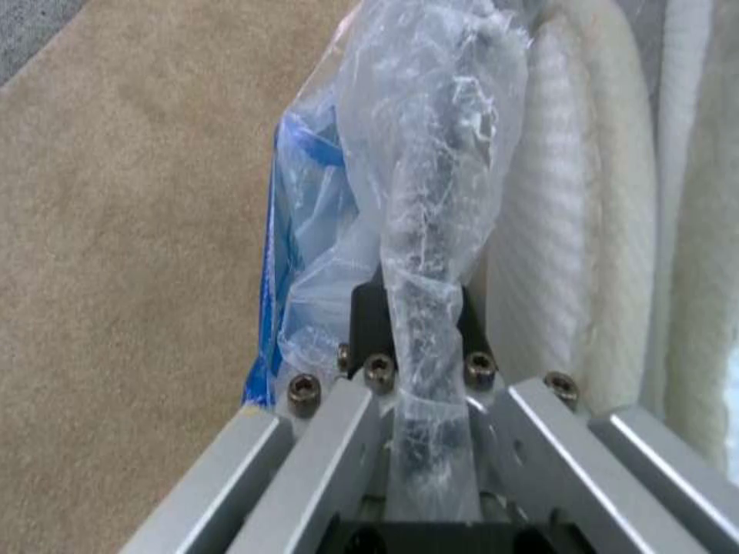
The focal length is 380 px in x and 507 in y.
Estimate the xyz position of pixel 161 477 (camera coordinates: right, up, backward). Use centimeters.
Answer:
(-18.3, -13.1, -32.7)

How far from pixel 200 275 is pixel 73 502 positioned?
183mm

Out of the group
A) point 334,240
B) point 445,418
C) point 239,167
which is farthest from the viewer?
point 239,167

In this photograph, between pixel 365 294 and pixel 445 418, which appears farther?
pixel 365 294

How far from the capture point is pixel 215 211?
16.97 inches

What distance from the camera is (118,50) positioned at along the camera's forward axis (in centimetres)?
49.0

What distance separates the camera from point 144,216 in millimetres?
414

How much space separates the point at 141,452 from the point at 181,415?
0.127 feet

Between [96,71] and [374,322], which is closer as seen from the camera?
[374,322]

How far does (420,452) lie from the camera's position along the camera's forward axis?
0.302 feet

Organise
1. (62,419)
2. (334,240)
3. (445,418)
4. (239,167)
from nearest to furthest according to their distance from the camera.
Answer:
(445,418) → (334,240) → (62,419) → (239,167)

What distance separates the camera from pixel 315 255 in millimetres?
174

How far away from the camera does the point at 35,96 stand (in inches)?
17.47

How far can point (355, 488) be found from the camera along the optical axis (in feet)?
0.27

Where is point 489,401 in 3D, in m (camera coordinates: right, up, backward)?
(0.032, -0.024, -0.098)

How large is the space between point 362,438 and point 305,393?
0.060ft

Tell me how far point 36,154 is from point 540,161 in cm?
52.6

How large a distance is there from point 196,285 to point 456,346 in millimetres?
359

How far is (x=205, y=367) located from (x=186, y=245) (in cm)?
11.0

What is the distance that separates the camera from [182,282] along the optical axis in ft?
1.30

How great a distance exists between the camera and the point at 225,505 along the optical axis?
67 millimetres

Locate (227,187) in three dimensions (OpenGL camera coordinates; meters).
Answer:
(-0.169, 0.083, -0.445)

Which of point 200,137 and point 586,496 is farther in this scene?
point 200,137
